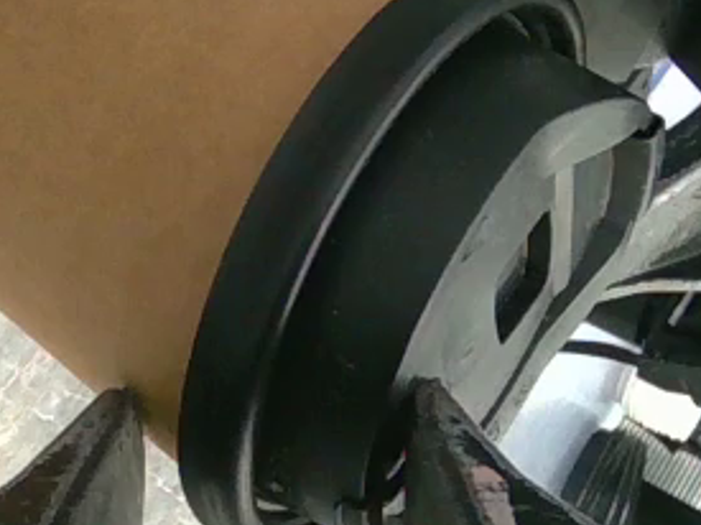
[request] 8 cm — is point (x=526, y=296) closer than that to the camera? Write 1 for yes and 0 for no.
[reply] 0
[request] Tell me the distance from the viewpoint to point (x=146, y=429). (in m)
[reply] It's 0.142 m away.
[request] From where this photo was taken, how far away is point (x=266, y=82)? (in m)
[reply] I'd estimate 0.129 m.
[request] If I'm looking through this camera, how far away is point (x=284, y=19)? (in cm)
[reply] It's 13.5 cm away.
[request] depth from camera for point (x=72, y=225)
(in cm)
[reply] The depth is 13.9 cm.
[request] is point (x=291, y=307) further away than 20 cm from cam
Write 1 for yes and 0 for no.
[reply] 0
